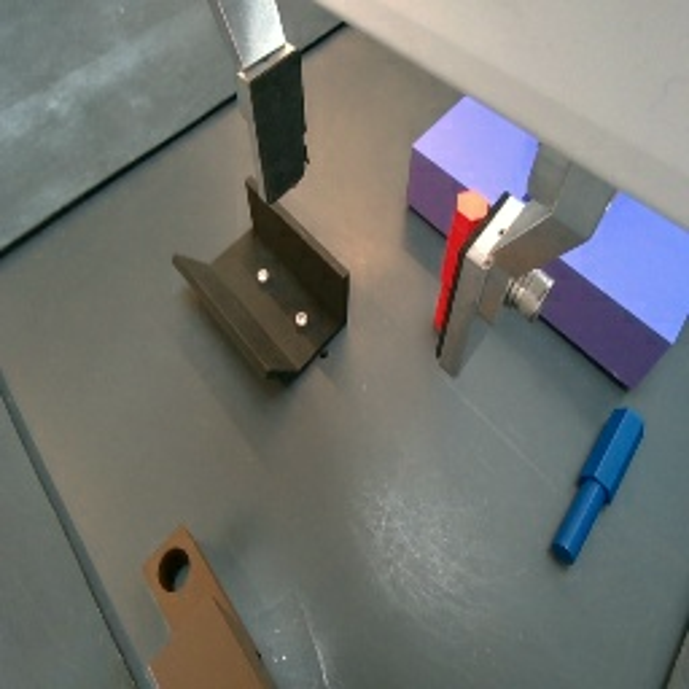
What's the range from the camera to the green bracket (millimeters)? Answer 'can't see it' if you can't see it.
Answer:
can't see it
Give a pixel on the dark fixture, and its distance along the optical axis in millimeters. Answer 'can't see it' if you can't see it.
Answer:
(273, 294), 364mm
